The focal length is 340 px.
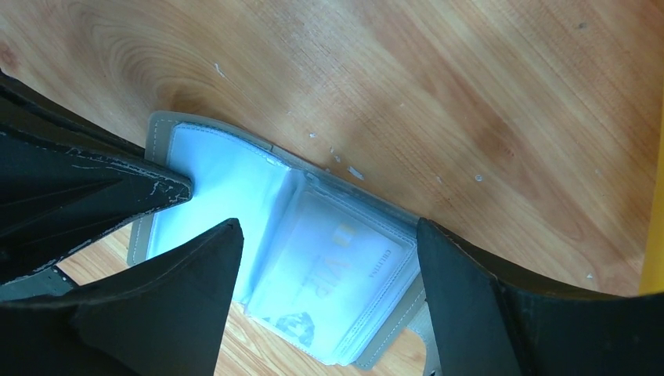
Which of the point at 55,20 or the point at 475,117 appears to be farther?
the point at 55,20

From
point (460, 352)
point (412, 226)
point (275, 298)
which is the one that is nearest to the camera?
point (460, 352)

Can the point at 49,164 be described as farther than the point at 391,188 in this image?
No

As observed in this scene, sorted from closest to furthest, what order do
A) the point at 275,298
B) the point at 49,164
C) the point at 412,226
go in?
the point at 49,164
the point at 412,226
the point at 275,298

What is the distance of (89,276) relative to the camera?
0.767 feet

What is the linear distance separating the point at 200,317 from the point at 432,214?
4.23 inches

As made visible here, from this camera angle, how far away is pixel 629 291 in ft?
0.488

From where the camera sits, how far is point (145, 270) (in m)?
0.087

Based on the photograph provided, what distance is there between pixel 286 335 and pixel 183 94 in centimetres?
14.0

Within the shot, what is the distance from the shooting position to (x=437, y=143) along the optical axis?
0.144 m

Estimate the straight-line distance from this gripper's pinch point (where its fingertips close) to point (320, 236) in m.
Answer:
0.014

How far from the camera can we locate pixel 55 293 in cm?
24.5

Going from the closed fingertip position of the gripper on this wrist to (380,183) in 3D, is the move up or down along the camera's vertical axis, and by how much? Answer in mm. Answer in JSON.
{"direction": "up", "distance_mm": 19}

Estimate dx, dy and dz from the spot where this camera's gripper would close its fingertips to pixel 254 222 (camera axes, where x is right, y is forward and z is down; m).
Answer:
(-0.033, 0.024, 0.001)

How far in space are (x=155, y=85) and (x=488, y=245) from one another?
0.178 m

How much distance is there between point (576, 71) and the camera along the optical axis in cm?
12.3

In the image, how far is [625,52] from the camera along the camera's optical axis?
11.8cm

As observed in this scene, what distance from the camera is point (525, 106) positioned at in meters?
0.131

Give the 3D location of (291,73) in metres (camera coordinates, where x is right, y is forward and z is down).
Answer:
(-0.016, 0.148, -0.050)

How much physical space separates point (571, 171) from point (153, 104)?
0.194 meters

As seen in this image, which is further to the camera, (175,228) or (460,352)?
(175,228)

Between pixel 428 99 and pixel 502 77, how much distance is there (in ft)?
0.093

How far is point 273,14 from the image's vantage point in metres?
0.140

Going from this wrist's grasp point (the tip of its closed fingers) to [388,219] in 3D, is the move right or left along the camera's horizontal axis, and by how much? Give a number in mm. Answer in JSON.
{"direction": "right", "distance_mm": 34}

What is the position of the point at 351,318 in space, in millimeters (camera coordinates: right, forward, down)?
(12, 175, 69)

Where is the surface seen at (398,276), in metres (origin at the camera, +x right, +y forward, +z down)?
(0.034, 0.162, 0.043)

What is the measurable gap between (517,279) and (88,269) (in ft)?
0.867
